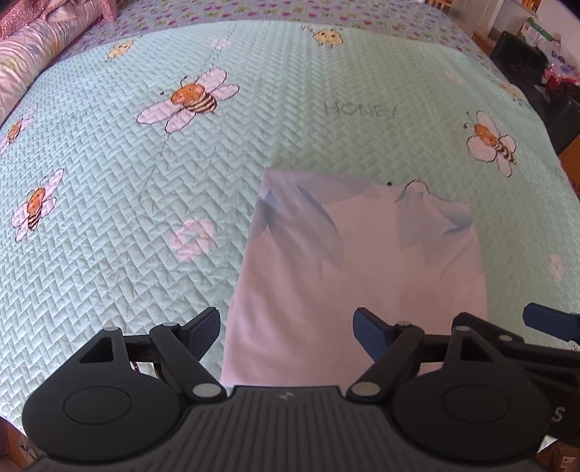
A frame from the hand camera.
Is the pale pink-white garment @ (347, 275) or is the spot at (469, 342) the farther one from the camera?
pale pink-white garment @ (347, 275)
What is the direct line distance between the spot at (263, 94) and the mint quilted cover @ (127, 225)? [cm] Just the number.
29.9
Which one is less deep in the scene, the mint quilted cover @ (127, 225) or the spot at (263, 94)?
mint quilted cover @ (127, 225)
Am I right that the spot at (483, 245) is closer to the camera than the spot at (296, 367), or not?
Nope.
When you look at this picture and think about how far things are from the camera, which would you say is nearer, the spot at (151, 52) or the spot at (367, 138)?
spot at (367, 138)
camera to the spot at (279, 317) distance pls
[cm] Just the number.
24.4
